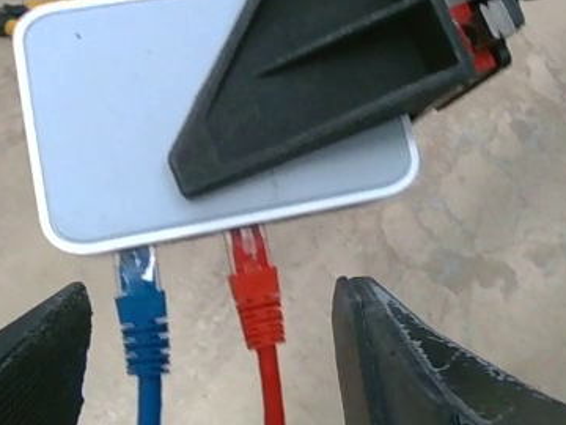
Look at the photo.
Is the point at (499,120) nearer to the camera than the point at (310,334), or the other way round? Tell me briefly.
The point at (310,334) is the nearer one.

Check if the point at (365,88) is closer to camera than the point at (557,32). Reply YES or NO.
YES

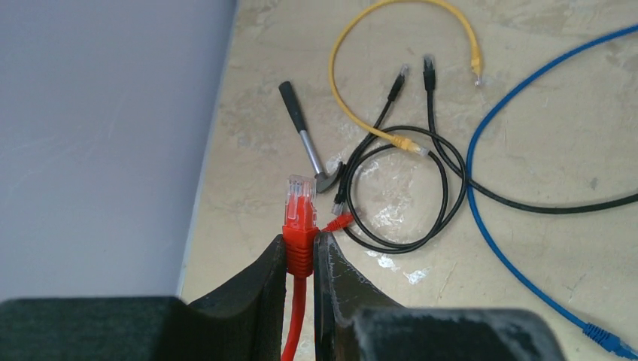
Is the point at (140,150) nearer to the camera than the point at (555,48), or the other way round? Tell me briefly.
The point at (555,48) is the nearer one.

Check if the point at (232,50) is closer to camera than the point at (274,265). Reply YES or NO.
NO

